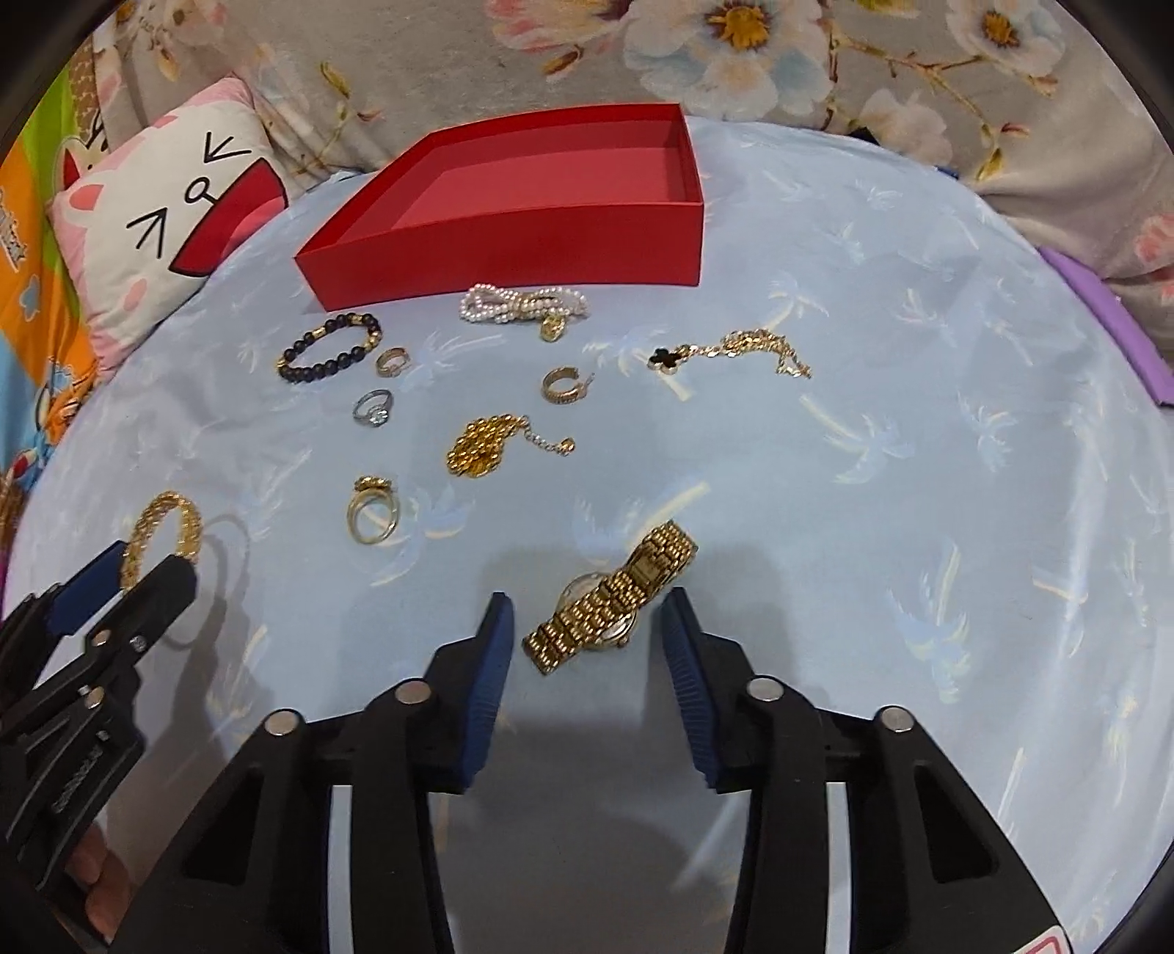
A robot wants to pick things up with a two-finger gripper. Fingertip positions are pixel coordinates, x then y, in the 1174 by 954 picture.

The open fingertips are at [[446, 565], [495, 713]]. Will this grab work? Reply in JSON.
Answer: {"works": false, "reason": "misses"}

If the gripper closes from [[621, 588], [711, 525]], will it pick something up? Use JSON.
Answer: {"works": false, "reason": "finger_hits_object"}

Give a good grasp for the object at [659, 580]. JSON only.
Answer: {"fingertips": [[606, 552], [668, 615]]}

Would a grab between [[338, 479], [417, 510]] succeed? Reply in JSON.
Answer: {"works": false, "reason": "slips"}

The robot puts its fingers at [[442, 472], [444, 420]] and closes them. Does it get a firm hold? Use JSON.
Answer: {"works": false, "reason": "misses"}

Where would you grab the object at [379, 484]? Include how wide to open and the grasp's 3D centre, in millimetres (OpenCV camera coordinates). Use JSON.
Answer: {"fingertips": [[370, 523], [379, 466]], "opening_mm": 26, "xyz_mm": [-80, 0, 156]}

